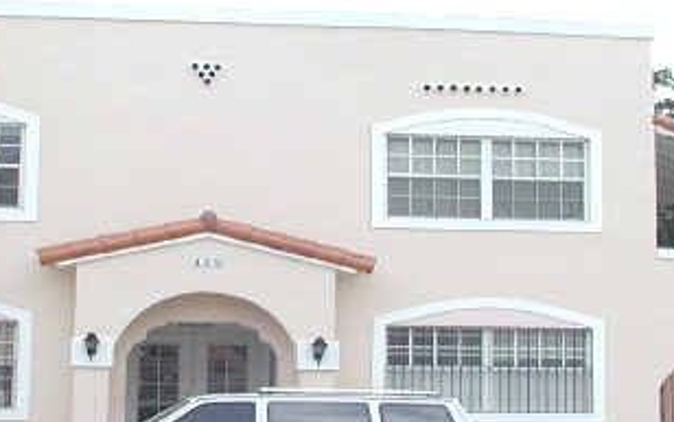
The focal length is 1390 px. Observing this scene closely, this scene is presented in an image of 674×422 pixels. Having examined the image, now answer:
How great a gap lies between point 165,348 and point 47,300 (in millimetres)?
2144

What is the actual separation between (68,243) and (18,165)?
1.38m

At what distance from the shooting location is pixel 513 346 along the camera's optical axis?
1850 centimetres

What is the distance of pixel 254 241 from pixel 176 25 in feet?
10.7

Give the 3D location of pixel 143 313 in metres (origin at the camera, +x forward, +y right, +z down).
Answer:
(17.51, -2.44, 1.30)

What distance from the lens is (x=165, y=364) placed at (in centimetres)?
1916

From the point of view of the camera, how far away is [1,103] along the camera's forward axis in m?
17.9

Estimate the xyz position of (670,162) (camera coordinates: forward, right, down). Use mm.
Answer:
(20658, 4880, -703)

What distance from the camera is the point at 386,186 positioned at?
18503 millimetres

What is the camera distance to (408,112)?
18637mm

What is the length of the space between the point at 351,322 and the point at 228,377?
218 cm

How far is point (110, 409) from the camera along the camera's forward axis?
17505 mm

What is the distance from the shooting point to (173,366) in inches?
754

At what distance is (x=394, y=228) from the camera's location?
18.4 metres

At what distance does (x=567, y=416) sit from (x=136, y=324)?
226 inches

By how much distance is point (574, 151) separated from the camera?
19008 millimetres

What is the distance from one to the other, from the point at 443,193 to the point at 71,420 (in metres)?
5.70

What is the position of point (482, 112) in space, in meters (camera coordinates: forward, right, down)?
(18.77, 1.94, -1.32)
